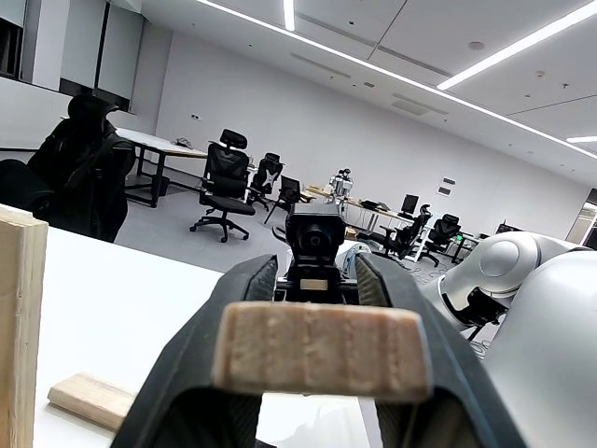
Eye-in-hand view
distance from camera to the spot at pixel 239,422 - 65 mm
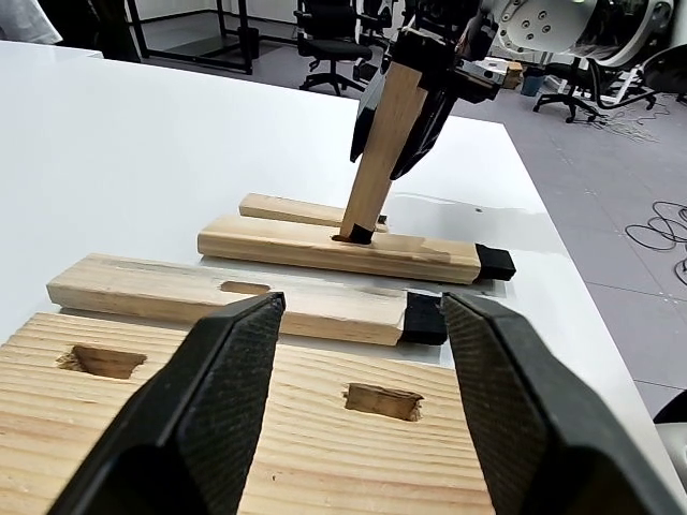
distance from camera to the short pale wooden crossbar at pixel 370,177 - 227 mm
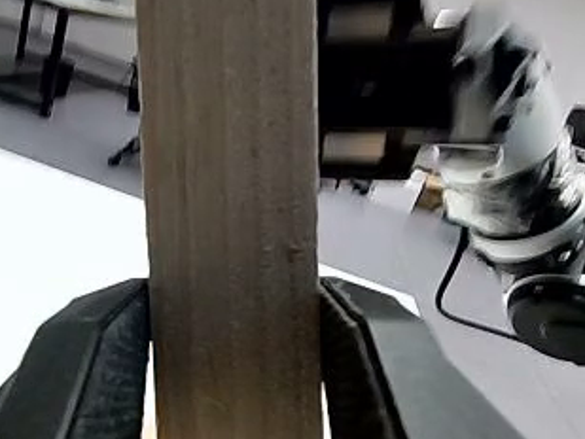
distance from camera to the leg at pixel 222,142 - 87 mm
